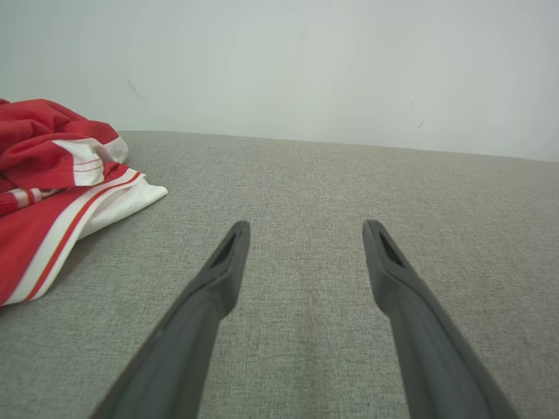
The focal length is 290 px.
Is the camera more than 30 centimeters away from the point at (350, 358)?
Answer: no
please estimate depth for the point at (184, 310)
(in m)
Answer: 0.071 meters
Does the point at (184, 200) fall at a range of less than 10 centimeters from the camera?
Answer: no
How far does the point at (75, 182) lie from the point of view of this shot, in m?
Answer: 0.209 meters
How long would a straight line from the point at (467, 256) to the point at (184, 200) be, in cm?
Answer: 24.6 centimeters
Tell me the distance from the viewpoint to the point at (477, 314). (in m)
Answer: 0.182 meters
